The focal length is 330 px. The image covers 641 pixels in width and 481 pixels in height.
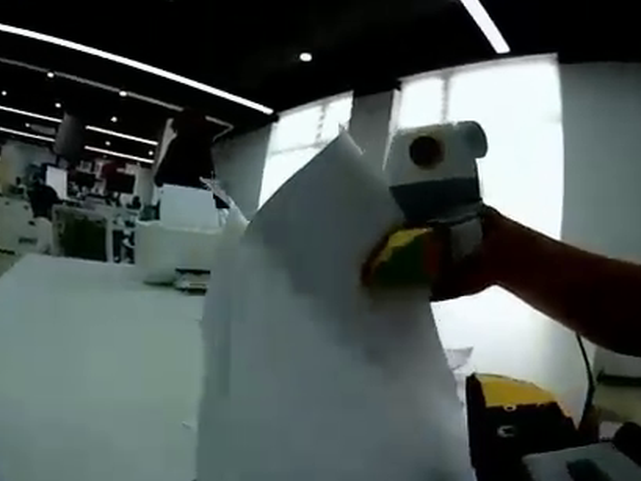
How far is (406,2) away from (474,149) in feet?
9.695

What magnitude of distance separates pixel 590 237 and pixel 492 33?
1.685 metres

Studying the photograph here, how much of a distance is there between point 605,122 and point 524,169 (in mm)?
812

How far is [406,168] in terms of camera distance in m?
0.239

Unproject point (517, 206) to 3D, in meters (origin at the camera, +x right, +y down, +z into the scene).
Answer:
(1.542, -0.268, 2.265)

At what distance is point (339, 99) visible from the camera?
391.3 centimetres

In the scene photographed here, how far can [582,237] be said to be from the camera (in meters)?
1.848

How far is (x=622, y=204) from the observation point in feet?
5.278

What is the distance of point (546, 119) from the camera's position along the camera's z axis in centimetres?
208.3

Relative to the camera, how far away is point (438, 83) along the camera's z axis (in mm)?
2898

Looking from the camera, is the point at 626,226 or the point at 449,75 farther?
the point at 449,75

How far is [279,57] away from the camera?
3.623 m

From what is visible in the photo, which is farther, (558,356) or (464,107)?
(464,107)

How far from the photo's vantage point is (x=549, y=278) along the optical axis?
248 millimetres

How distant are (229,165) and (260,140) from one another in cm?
104.3

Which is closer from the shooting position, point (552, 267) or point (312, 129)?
point (552, 267)

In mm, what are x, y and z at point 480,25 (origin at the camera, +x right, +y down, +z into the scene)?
(999, -1493, 1726)
